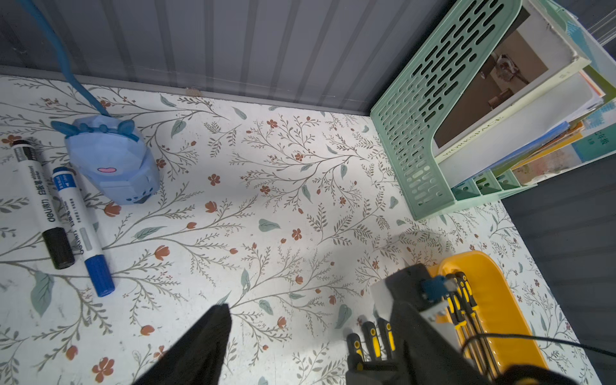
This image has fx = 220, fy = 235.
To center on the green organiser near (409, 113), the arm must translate right.
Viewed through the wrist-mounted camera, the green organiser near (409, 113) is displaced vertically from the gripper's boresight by 2.9 cm up.
